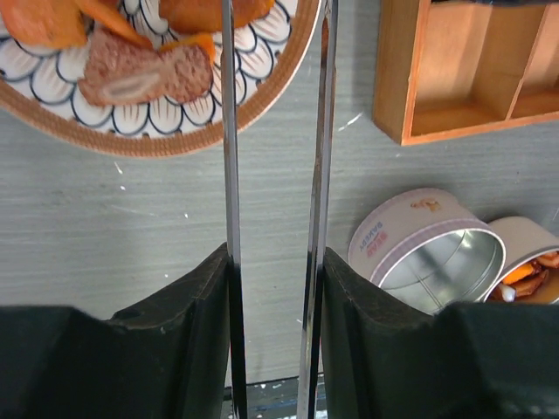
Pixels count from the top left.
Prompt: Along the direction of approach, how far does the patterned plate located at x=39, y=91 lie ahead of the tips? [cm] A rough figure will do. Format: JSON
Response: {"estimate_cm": 10}

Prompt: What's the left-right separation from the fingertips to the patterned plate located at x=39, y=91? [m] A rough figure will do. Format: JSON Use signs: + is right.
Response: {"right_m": -0.14}

